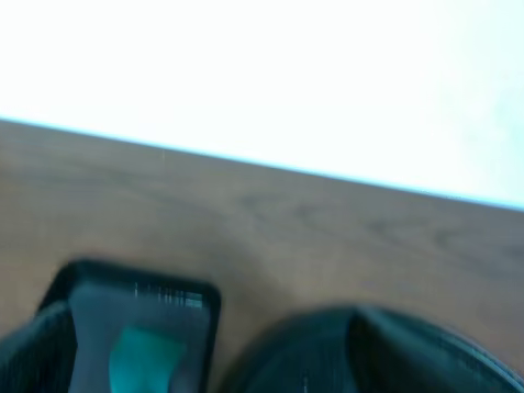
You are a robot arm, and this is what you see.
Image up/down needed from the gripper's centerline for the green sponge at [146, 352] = down
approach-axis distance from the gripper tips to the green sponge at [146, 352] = 7 inches
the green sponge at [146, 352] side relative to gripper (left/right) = left
